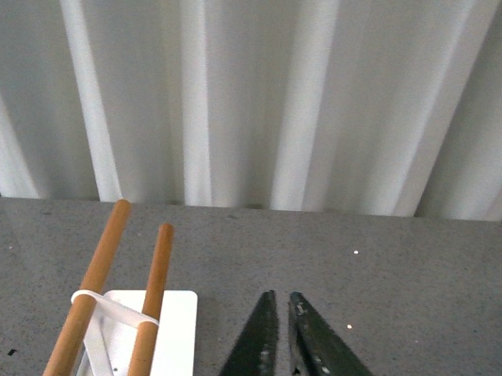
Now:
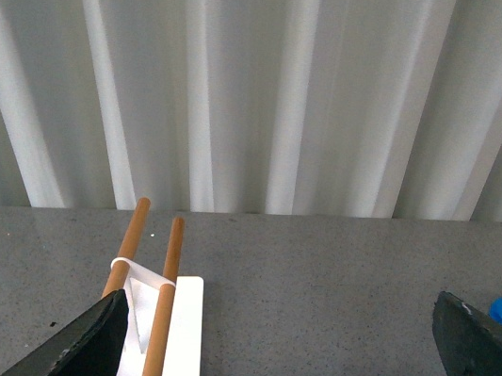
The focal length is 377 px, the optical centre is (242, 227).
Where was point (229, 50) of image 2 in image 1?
[233, 13]
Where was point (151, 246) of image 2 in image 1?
[137, 248]
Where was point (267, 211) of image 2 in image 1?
[274, 205]
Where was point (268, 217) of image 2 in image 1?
[274, 213]
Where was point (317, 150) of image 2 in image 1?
[334, 138]
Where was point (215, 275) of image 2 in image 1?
[211, 288]
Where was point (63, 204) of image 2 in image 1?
[37, 195]
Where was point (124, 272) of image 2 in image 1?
[89, 310]
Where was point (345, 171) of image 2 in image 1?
[364, 163]
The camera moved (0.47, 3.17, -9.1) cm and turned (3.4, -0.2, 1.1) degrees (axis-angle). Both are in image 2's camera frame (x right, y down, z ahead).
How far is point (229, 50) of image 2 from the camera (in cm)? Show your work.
In image 1: (233, 13)
Lens distortion: small
Without the rotation = (233, 13) rotated by (-3.4, 0.2, -1.1) degrees = (231, 42)
Parallax in y = 42 - 50 = -8 px, too small to triangulate
Estimated depth ≈ 54.1 cm
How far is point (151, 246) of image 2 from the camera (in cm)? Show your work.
In image 1: (137, 248)
Lens distortion: small
Without the rotation = (137, 248) rotated by (-3.4, 0.2, -1.1) degrees = (139, 273)
Parallax in y = 273 - 246 = 27 px
Pixels from centre = 273 - 227 = 46 px
Depth = (focal length * move down - pixels from centre * move ahead) / parallax = (377 * 3.17 - 46 * (-9.1)) / 27 = (1195.09 - (-418.6)) / 27 = 1613.69 / 27 = 59.8 cm
